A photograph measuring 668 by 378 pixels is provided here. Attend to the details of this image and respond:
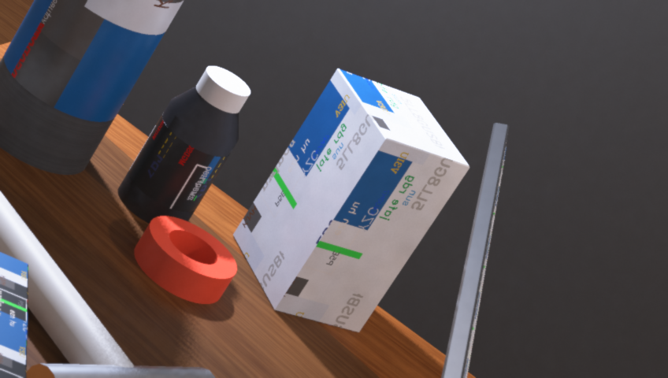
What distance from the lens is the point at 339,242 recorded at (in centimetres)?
120.1

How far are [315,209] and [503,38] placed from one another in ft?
1.111

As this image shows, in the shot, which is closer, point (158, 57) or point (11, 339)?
point (11, 339)

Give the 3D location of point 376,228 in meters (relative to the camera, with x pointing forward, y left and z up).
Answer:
(1.206, -0.026, -0.024)

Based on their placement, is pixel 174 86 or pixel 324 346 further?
pixel 174 86

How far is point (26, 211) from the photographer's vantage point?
3.772 ft

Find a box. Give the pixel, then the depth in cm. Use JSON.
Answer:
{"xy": [349, 201], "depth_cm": 118.6}

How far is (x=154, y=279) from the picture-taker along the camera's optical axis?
1.162 meters

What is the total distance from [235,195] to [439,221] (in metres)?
0.167

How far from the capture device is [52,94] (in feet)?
3.879

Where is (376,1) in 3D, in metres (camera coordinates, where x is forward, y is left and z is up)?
(1.517, -0.032, 0.140)

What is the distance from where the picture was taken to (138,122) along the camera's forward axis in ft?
5.255

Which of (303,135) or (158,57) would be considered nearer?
(303,135)

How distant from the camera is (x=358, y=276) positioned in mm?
1223

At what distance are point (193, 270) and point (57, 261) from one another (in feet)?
0.265

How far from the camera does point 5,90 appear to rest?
3.918 ft

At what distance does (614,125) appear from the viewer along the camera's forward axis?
1.478 metres

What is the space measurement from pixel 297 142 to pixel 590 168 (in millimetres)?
328
